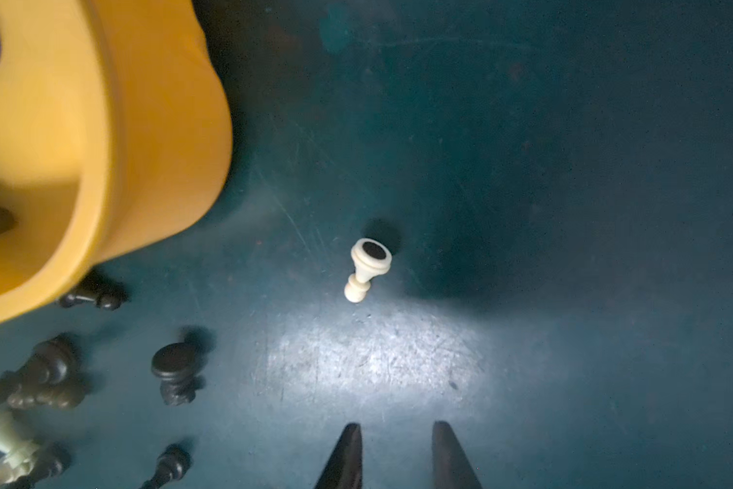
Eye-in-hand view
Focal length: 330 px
Should the TCP slide left or right to align with the black pawn at [174, 460]? Tell me briefly.
Left, I think.
How far must you still advance to be level with the black pawn at [174, 460], in cm? Tell me briefly.
Around 4.4 cm forward.
What lateral offset do the fingertips have to make up to be aligned with the white pawn at [369, 254], in cm? Tell me briefly.
Probably 0.7 cm to the left.
My hand camera: how far up or down to the black pawn at [174, 460] from my aim, in cm? Answer in a sentence.
It's 7.4 cm down.
In gripper-forward terms, how far away is the white pawn at [369, 254] from the tips, in cm? Tell me briefly.
Approx. 5.3 cm.
